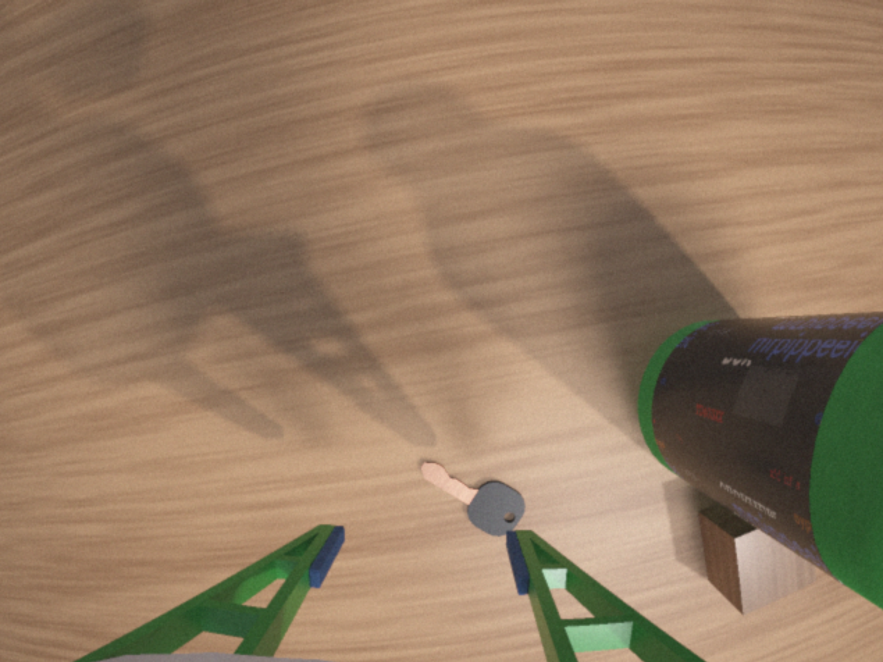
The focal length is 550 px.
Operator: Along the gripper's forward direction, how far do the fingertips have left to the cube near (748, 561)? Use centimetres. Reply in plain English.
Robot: Measured along the approach axis, the fingertips are short of the cube near (748, 561) by 1.3 centimetres.
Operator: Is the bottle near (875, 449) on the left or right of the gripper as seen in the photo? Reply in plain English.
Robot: Relative to the end effector, the bottle near (875, 449) falls on the right.
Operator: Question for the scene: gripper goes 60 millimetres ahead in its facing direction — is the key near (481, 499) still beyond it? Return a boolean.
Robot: False
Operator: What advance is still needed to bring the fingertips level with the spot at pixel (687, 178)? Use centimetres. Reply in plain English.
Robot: Measured along the approach axis, the fingertips are short of the spot at pixel (687, 178) by 4.4 centimetres.
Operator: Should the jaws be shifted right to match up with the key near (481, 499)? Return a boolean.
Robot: True
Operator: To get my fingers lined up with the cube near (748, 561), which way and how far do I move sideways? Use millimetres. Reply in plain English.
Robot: The lateral offset of the cube near (748, 561) from the gripper fingertips is 106 millimetres right.
